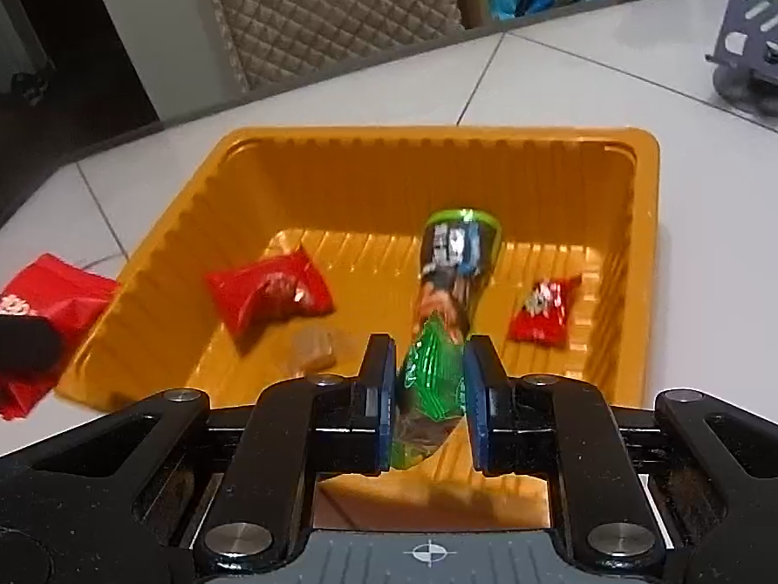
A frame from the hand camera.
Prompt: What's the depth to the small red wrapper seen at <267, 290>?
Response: 35.6 centimetres

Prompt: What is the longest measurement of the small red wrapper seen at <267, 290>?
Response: 6.4 centimetres

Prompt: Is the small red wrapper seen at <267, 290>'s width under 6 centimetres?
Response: Yep

